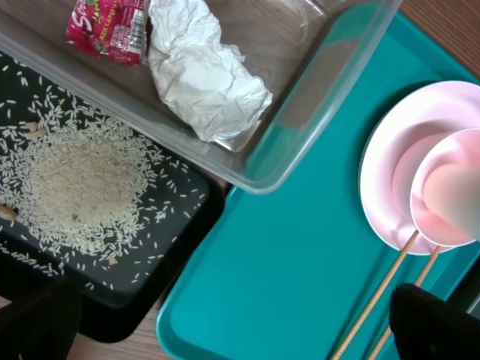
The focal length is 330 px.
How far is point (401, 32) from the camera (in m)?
0.312
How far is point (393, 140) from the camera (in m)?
0.329
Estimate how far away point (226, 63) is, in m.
0.251
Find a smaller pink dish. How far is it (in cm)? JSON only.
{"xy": [477, 148], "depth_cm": 32.9}
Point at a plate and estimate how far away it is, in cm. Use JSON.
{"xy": [450, 105], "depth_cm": 32.8}
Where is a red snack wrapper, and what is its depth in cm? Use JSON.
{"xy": [106, 26], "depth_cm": 25.8}
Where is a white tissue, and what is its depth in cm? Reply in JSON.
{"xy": [210, 91], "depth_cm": 25.5}
